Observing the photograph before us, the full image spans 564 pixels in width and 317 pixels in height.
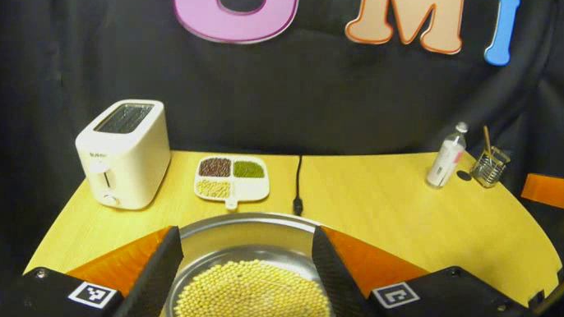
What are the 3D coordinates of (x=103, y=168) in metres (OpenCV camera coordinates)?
(-0.283, 0.030, 0.352)

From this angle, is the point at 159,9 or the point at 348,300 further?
the point at 159,9

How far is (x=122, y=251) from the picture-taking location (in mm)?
110

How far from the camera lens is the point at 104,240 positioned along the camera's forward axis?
1.168ft

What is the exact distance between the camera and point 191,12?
0.437 m

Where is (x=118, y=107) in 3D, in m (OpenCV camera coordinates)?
(-0.342, -0.112, 0.465)

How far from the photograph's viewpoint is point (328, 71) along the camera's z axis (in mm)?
553

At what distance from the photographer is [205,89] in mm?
554

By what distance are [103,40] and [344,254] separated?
0.646 metres

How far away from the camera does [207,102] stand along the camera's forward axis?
0.571 m

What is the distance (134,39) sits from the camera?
1.497 feet

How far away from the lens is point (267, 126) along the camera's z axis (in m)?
0.624

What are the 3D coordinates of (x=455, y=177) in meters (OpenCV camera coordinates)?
(0.462, 0.079, 0.593)

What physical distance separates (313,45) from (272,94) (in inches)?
6.10

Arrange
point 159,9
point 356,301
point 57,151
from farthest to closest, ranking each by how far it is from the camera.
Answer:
point 57,151, point 159,9, point 356,301

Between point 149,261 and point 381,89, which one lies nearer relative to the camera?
point 149,261

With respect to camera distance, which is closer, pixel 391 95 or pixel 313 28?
pixel 313 28

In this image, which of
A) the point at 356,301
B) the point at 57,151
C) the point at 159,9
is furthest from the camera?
the point at 57,151

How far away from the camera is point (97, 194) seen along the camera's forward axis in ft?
1.268

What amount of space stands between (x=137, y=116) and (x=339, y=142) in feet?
1.591

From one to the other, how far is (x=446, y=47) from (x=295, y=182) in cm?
53.4

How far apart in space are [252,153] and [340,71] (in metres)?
0.315

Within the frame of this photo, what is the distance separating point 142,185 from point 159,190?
80mm
